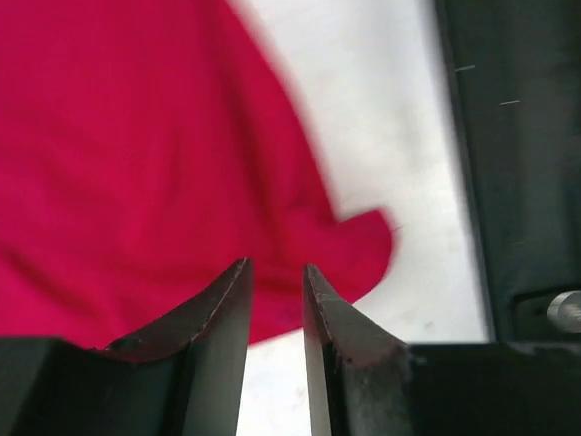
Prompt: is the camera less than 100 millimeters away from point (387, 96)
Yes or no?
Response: no

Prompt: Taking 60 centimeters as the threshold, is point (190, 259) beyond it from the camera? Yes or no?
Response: no

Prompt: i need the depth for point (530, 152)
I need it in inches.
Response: 9.6 inches

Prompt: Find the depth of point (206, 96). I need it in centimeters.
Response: 24.5 centimeters

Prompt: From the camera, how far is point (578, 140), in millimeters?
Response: 240 millimeters

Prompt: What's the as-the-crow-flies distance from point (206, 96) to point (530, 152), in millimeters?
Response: 204 millimeters

